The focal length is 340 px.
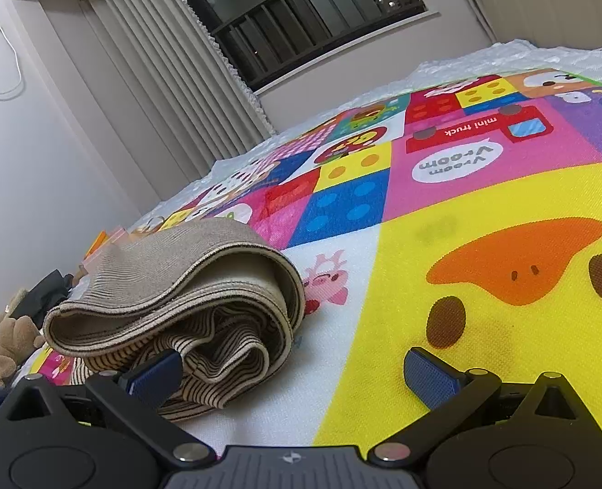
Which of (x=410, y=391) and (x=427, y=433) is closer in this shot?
(x=427, y=433)

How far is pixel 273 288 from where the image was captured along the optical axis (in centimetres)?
15.1

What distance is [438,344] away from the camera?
140mm

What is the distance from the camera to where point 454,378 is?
3.44 inches

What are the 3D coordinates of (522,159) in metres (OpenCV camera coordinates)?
(0.178, -0.072, 0.227)

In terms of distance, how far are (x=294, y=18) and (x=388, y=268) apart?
224.1cm

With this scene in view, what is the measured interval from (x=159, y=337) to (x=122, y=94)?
2.426 m

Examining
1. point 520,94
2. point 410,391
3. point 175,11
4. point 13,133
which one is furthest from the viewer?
point 175,11

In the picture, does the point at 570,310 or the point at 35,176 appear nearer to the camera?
the point at 570,310

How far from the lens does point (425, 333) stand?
150 mm

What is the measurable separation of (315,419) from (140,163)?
217.0 cm

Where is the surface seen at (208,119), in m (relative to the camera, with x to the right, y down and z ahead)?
(-0.609, -0.850, 2.127)

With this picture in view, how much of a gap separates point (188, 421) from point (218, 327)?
71 millimetres

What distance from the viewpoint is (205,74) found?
6.459ft

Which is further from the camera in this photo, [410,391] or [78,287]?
[78,287]

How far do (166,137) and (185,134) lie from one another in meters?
0.149

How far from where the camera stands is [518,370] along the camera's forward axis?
4.12 inches

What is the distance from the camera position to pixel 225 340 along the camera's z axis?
144 millimetres

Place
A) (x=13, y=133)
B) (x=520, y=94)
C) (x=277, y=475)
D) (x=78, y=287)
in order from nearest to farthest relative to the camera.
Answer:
(x=277, y=475), (x=520, y=94), (x=78, y=287), (x=13, y=133)

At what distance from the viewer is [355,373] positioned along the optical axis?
0.153 m

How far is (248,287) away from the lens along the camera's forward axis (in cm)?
14.3

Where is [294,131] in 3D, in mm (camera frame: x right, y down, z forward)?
(-21, -393, 1141)

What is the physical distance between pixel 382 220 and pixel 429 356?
0.171 metres
